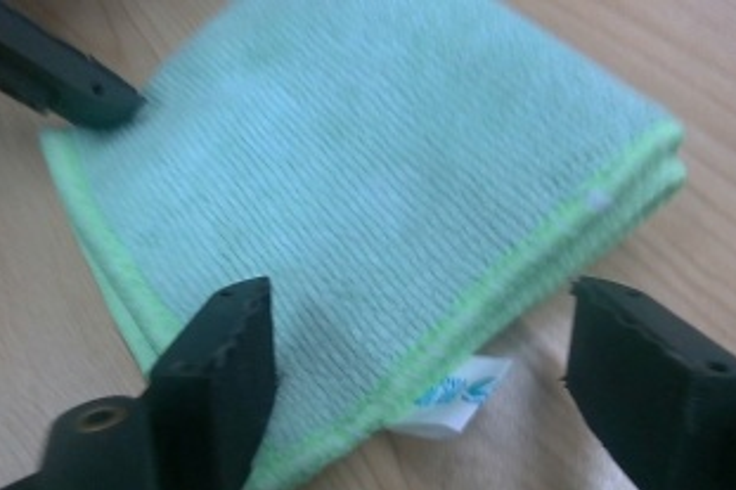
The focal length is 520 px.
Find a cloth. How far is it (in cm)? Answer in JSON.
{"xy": [351, 178], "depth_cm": 13.0}
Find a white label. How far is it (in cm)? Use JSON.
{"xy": [457, 396], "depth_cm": 11.2}
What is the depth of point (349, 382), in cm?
11.1
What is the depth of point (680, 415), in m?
0.07
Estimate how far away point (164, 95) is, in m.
0.15
